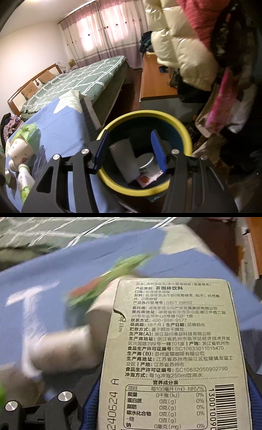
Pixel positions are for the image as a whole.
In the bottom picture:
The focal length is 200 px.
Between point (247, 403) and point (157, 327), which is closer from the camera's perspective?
point (247, 403)

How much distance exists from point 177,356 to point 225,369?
0.02 metres

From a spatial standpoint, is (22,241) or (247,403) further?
(22,241)

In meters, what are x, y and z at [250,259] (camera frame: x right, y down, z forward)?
(0.547, -0.296, 0.766)

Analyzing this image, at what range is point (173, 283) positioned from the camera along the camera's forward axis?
0.12 m

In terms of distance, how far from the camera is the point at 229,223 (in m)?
2.35

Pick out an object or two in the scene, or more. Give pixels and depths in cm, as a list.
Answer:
- tea box (174,376): 8.7 cm

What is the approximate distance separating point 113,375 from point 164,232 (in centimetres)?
41.1

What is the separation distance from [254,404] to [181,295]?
7.1 centimetres

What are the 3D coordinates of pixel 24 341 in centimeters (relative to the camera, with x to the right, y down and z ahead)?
(-16.7, 3.0, 27.5)

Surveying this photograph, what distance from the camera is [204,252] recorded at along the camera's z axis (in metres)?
0.38

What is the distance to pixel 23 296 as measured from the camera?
0.35 meters

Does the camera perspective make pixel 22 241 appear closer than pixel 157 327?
No

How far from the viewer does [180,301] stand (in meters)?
0.11

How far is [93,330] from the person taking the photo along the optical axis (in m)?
0.20

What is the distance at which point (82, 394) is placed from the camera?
0.277 feet

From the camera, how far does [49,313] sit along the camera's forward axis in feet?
1.01
